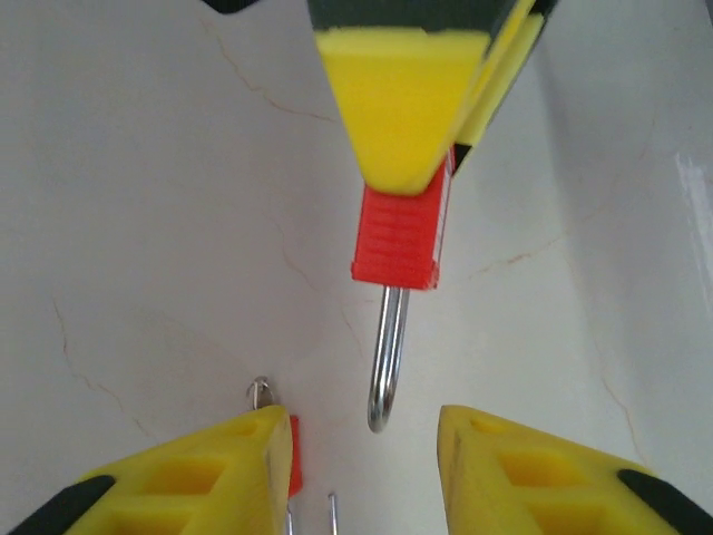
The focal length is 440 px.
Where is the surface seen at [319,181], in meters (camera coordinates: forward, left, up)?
(0.300, 0.026, 0.059)

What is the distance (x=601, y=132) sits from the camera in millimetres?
247

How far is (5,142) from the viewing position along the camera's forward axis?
1.368 feet

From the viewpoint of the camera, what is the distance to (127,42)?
38.4cm

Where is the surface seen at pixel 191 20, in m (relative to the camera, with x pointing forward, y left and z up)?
(0.363, 0.139, 0.206)

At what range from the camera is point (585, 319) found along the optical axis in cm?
23.5

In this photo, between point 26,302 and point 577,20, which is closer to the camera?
point 577,20

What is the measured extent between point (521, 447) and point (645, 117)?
24.3 centimetres

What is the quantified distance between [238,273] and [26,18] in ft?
1.234

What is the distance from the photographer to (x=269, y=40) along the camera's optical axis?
1.091 feet

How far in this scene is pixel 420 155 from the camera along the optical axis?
0.323ft

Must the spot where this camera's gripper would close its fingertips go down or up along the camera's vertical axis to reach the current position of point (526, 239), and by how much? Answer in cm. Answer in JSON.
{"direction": "up", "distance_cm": 5.1}

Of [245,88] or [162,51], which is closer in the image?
[245,88]

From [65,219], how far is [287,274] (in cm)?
22.5

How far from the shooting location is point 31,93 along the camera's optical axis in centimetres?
41.5

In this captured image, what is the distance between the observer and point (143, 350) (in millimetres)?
327

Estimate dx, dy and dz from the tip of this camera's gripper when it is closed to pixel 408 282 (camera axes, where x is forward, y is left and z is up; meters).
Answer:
(0.015, -0.011, 0.031)

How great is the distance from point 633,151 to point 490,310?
0.387 feet

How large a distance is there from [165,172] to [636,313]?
33.7 centimetres

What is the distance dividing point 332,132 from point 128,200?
181 mm

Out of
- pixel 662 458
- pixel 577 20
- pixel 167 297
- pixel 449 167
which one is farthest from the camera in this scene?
pixel 167 297

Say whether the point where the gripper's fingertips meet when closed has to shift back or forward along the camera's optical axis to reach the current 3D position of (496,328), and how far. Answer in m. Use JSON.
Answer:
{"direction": "forward", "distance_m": 0.156}

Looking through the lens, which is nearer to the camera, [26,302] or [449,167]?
[449,167]

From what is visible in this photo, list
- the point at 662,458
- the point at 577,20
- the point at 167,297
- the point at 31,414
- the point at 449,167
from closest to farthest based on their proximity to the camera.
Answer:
the point at 449,167 < the point at 662,458 < the point at 577,20 < the point at 167,297 < the point at 31,414

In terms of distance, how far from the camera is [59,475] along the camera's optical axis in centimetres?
33.5

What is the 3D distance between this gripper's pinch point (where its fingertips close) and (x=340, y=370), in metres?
0.185

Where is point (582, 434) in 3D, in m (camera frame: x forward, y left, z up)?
(0.228, -0.118, -0.088)
